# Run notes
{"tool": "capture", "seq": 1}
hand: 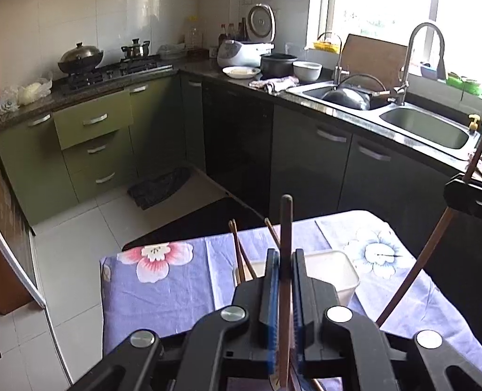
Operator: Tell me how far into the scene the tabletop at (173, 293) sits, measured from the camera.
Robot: 0.48 m
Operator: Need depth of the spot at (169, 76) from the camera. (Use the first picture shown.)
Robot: 1.70 m
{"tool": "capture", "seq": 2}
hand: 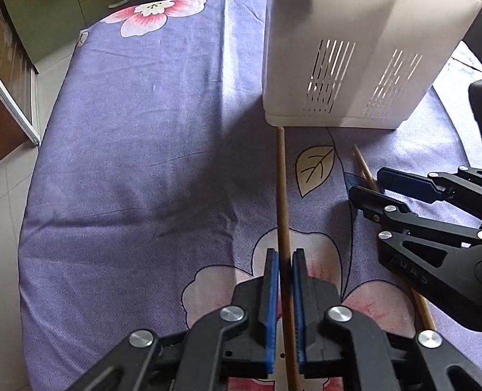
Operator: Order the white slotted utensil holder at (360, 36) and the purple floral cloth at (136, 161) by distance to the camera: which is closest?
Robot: the white slotted utensil holder
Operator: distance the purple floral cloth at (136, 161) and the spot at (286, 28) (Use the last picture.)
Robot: 0.16 m
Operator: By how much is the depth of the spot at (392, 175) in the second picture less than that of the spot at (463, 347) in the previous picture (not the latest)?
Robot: 0.13 m
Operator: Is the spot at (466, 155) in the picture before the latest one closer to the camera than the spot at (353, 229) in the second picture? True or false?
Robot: false
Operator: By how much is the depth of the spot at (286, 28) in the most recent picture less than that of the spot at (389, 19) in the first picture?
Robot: 1.05 m
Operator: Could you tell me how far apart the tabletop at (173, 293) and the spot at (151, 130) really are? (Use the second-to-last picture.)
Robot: 1.54 m
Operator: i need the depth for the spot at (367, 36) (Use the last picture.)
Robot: 0.15 m
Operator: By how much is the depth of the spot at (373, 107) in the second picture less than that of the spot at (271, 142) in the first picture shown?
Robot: 1.10 m
